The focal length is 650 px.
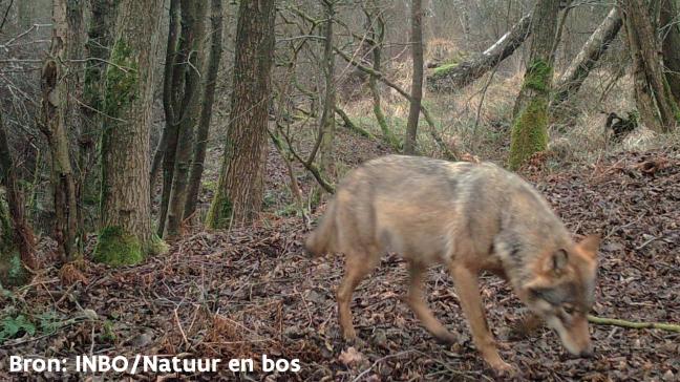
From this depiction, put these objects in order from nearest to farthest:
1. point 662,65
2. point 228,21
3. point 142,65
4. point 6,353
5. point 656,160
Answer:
point 6,353
point 142,65
point 656,160
point 662,65
point 228,21

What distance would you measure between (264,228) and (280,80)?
695cm

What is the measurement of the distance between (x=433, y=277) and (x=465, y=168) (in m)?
2.07

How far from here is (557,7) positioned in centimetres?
1334

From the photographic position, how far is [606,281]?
7039mm

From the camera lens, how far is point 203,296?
19.6 ft

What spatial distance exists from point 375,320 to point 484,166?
181 centimetres

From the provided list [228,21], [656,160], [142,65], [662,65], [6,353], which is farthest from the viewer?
[228,21]

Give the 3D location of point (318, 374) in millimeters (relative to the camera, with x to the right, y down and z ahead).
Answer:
(-171, 1455, 5199)

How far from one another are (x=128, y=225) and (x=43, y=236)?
3547 mm

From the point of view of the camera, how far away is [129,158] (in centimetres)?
895

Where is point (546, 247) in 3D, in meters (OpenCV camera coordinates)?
(1.57, 0.43, 4.99)

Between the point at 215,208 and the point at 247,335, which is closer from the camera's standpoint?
the point at 247,335

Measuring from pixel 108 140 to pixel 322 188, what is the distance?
18.3ft

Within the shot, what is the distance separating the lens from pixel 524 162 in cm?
1359

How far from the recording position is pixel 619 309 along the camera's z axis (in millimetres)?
6434

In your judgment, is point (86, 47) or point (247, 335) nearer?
point (247, 335)

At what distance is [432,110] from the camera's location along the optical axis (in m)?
22.2

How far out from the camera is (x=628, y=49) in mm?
15102

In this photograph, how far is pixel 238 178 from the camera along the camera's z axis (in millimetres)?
11305

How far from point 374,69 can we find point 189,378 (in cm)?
1378

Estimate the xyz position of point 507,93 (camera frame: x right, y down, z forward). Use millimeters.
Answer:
(5935, -3442, 23203)
